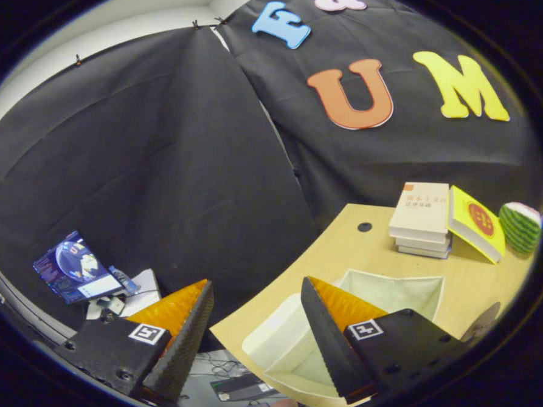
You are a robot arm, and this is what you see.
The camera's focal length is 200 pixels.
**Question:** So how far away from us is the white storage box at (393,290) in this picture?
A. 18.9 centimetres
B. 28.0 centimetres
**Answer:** B. 28.0 centimetres

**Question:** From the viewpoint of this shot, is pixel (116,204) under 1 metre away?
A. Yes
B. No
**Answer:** A. Yes

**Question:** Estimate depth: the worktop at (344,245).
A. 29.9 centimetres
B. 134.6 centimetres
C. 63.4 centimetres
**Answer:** C. 63.4 centimetres

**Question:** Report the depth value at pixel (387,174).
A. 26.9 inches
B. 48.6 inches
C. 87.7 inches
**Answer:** A. 26.9 inches

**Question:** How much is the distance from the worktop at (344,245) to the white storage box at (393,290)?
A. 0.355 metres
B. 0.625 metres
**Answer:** A. 0.355 metres

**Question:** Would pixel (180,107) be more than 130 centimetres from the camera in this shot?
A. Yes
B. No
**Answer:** B. No

